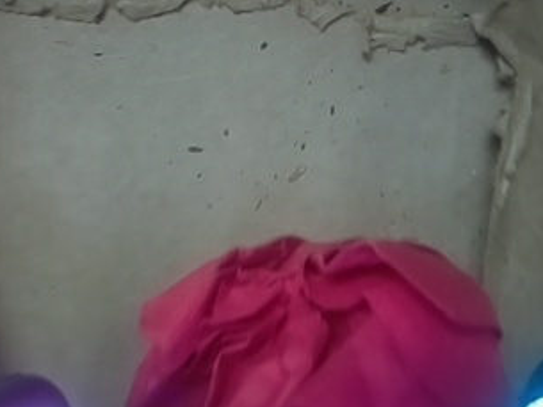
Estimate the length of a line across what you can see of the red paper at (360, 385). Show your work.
Real span ≈ 5.3 cm
Opposite edges: (137, 374), (504, 393)
Apparent span = √((504 - 137)² + (393 - 374)²) = 367 px
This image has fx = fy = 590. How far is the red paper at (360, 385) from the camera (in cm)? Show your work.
Depth = focal length × real span / apparent span = 590 × 5.3 / 367 = 8.5 cm
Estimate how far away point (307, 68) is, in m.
0.11
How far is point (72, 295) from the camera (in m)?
0.12
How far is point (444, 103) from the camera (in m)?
0.11
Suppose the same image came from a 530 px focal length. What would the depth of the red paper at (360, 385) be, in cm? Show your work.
Depth = focal length × real span / apparent span = 530 × 5.3 / 367 = 7.7 cm
